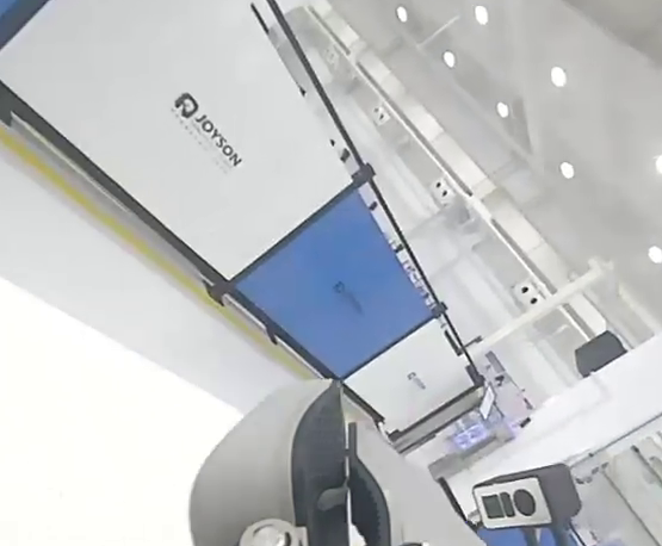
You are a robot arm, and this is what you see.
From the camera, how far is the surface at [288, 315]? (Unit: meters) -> 2.66
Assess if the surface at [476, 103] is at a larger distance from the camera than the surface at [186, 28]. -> yes
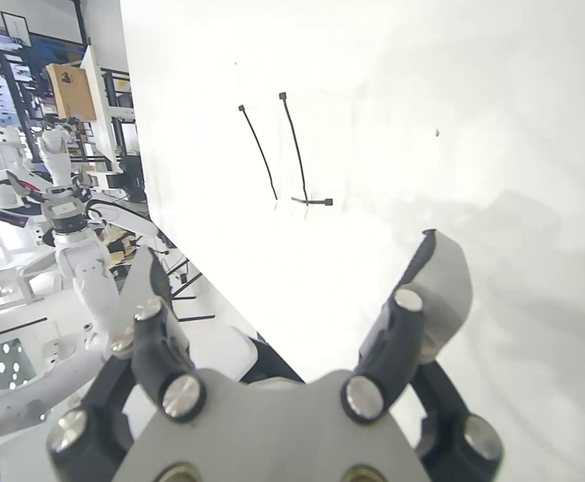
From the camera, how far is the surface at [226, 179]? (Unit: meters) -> 0.35
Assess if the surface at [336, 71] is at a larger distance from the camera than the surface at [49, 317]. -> no
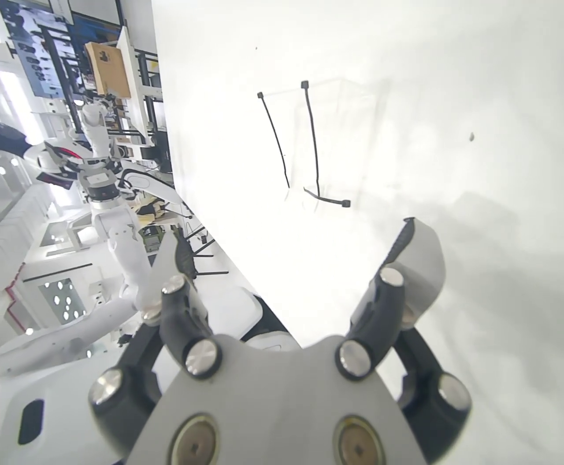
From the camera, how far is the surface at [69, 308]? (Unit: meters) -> 4.36
